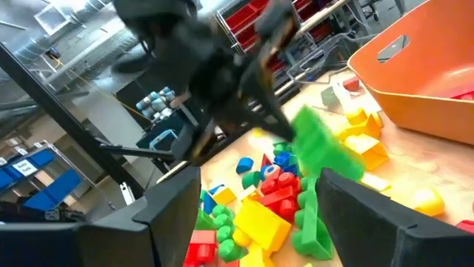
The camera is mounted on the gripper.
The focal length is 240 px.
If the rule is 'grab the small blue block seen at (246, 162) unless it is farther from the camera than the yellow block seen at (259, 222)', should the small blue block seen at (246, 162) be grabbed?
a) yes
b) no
b)
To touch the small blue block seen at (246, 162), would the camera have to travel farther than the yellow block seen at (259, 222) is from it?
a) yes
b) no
a)
